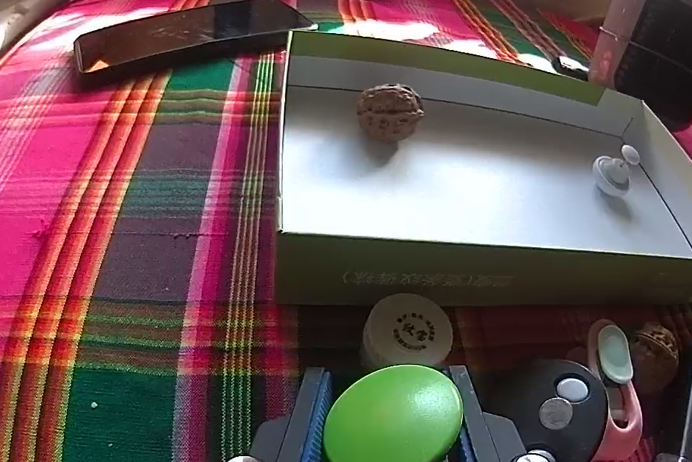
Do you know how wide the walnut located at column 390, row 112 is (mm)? 31 millimetres
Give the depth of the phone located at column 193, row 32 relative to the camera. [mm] 242 millimetres
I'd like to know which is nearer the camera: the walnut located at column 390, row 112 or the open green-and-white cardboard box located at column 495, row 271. the open green-and-white cardboard box
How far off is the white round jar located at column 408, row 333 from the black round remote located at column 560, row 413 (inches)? 2.0 inches
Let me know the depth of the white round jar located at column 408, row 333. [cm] 13.4 centimetres
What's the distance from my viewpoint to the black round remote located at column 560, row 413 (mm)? 119 millimetres
